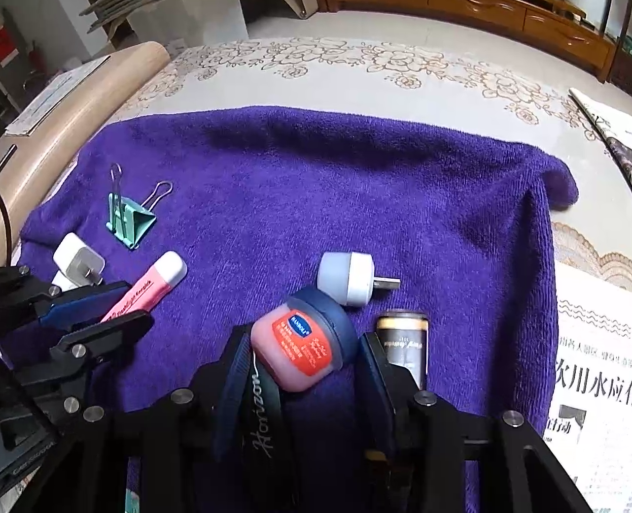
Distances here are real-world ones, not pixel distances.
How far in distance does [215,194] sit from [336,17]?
71.40 inches

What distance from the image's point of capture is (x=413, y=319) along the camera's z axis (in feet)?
0.40

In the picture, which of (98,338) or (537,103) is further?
(537,103)

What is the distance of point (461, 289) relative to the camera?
0.14 m

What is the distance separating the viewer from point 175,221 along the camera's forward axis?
0.18 m

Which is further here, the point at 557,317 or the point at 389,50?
the point at 389,50

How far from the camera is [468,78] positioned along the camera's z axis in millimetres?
231

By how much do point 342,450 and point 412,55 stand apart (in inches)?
13.48

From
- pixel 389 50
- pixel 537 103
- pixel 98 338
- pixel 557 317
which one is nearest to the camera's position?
pixel 557 317

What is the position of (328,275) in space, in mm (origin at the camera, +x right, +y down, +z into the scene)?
(5, 8, 125)

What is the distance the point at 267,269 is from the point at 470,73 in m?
0.28

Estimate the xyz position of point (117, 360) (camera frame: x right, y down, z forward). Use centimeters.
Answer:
(-11.3, 5.9, 13.9)

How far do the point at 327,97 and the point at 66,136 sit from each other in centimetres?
31.6

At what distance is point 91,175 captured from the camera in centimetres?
20.1

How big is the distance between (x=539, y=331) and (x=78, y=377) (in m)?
0.19

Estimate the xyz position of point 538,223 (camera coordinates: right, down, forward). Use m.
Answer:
(0.103, -0.016, 0.113)

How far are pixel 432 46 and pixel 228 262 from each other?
1.47 meters

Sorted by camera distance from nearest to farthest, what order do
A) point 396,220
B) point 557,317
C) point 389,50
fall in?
point 557,317
point 396,220
point 389,50

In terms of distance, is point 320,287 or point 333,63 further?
point 333,63

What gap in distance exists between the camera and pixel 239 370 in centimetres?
9.6

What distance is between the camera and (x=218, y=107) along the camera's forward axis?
25.2cm

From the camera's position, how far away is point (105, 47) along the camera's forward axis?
2137 millimetres

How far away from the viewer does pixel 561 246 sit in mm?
142
